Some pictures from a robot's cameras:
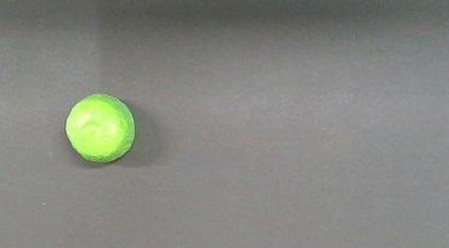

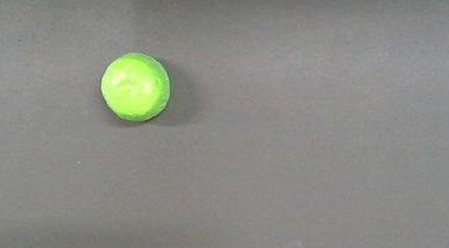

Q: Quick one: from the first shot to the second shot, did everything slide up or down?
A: Up.
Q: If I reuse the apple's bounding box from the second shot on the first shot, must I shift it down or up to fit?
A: Down.
